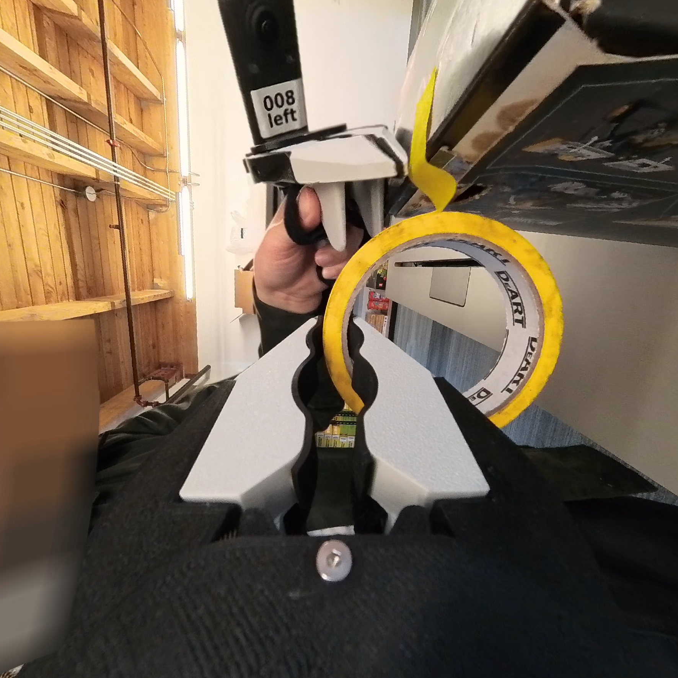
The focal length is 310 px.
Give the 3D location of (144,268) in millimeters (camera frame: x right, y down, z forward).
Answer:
(-2660, -942, 4251)

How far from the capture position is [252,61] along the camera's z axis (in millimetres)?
204

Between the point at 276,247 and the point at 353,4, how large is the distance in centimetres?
547.6

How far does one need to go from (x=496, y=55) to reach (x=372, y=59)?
532.5cm

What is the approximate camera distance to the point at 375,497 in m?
0.076

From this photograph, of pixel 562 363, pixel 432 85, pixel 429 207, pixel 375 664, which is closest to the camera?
pixel 375 664

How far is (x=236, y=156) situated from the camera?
4.208 m

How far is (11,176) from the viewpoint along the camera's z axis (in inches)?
94.99

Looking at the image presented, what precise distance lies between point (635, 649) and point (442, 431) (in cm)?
33.3

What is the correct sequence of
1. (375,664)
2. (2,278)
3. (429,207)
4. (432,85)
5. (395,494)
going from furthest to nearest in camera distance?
(2,278)
(429,207)
(432,85)
(395,494)
(375,664)

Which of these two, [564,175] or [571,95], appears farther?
[564,175]

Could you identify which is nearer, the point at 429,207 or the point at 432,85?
the point at 432,85

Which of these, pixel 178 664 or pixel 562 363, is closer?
pixel 178 664

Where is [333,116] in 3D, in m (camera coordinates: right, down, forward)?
(-0.072, -2.930, 4.176)

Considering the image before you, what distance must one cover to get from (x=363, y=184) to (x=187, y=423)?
0.165 metres

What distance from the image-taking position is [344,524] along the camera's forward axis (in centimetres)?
32.8

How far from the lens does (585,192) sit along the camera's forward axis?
0.122 m

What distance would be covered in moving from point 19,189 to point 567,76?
3.694m

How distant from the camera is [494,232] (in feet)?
0.387

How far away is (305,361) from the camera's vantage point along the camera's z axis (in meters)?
0.103

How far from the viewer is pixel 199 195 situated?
14.143 feet

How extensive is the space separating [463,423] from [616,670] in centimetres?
4.5

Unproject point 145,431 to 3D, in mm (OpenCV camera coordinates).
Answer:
(-265, 127, 418)
